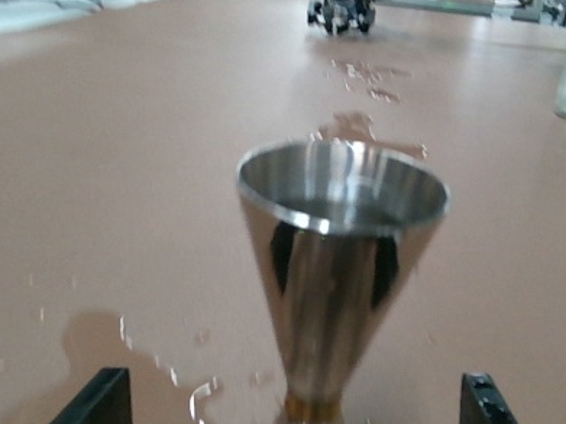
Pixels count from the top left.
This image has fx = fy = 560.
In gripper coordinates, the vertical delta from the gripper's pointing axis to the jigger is 6.2 cm up.
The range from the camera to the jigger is 14.3 cm.
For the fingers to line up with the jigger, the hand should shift 1.9 cm to the right.
